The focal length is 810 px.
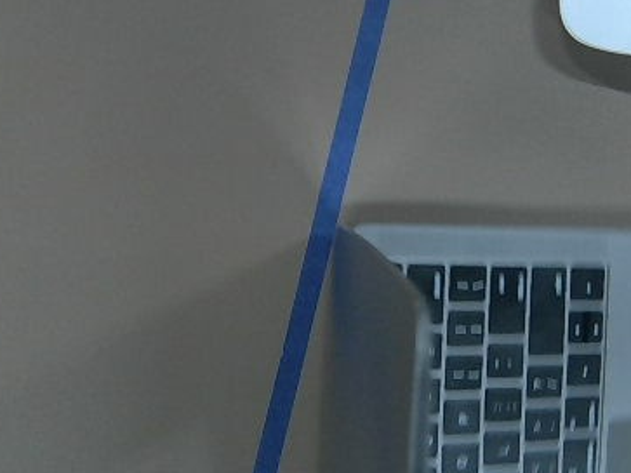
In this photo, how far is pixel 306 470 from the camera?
0.335m

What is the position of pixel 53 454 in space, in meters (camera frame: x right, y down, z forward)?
(-0.100, 0.083, 0.312)

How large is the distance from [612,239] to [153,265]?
201 millimetres

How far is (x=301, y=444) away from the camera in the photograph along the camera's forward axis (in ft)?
1.094

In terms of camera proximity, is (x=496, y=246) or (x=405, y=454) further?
(x=496, y=246)

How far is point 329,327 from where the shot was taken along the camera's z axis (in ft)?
1.088

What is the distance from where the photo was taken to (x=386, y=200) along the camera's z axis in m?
0.334

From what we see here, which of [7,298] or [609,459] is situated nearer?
[7,298]

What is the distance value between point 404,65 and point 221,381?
14.8 cm

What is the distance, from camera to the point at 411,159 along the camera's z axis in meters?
0.335

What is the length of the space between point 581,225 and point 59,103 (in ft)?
0.734

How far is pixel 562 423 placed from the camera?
34.6cm

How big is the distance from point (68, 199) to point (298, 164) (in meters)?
0.089

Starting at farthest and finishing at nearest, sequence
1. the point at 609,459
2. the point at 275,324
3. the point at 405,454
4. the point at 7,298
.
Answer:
the point at 609,459, the point at 275,324, the point at 7,298, the point at 405,454

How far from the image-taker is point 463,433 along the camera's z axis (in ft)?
1.096

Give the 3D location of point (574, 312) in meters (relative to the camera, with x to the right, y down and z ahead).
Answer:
(0.112, 0.033, 0.346)

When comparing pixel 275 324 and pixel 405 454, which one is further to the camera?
pixel 275 324

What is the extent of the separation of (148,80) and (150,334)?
98mm

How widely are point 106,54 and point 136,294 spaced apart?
0.299 feet

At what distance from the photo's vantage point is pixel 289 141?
1.055ft

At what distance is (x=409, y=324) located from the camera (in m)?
0.206

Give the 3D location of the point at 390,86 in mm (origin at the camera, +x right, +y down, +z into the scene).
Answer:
(31, -62, 329)

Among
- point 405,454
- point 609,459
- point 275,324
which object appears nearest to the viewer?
point 405,454
